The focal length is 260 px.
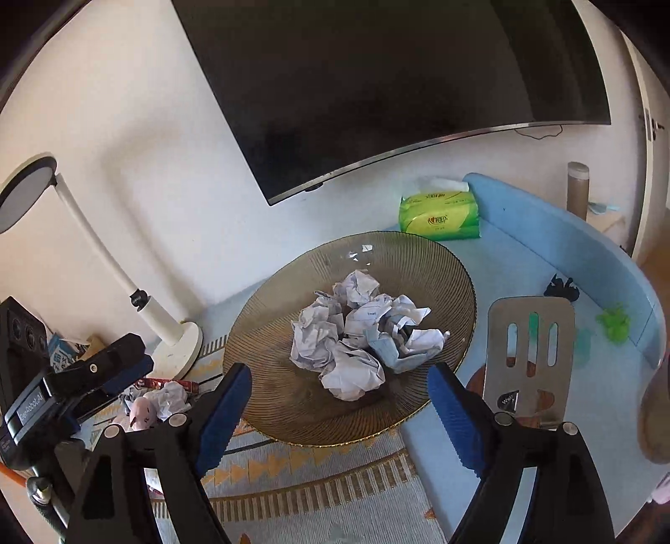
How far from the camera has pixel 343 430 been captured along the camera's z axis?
0.622ft

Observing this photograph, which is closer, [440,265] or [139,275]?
[440,265]

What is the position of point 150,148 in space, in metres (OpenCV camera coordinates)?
(-0.314, -0.249, 0.293)

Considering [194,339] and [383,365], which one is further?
[194,339]

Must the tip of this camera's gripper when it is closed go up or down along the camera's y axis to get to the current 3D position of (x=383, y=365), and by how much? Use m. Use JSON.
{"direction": "down", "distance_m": 0.031}

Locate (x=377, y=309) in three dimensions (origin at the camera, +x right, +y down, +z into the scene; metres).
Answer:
(0.044, 0.014, 0.282)

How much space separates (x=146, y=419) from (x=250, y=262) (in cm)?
33.3

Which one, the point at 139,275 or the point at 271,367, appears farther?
the point at 139,275

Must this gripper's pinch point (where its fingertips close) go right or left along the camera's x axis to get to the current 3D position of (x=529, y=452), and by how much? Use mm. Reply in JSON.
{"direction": "right", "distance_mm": 57}

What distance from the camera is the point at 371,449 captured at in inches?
8.25

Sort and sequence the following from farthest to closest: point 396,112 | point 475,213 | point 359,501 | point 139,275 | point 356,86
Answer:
1. point 139,275
2. point 475,213
3. point 396,112
4. point 356,86
5. point 359,501

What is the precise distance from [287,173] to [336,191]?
14.8 cm

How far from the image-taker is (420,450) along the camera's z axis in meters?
0.192

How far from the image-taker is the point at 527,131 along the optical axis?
0.379m

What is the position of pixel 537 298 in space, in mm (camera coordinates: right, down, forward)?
(135, 2, 137)

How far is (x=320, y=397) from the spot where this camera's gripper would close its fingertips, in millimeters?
162

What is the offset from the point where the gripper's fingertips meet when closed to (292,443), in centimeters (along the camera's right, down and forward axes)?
(-3.5, 7.2, 3.8)

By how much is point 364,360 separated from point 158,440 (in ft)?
0.645

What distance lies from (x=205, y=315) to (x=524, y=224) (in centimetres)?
60.9

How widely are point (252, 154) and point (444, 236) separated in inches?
12.09

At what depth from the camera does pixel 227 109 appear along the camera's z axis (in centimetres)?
22.9

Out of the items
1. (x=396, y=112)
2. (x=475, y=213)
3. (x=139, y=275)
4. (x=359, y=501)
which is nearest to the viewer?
(x=359, y=501)

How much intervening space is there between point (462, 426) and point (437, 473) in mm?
150

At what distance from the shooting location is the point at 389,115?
272 millimetres

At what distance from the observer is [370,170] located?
41.5cm

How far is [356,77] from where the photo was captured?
0.235 meters

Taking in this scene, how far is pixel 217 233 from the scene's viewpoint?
420 mm
